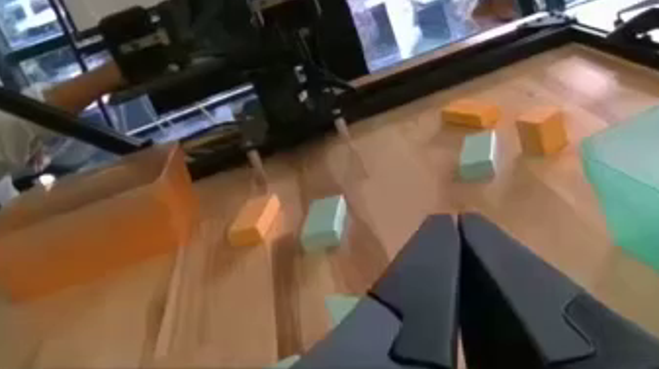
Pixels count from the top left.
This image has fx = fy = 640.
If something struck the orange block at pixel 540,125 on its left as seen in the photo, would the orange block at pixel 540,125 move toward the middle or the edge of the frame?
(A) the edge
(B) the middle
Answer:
A
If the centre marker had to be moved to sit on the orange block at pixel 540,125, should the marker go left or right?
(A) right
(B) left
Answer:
A
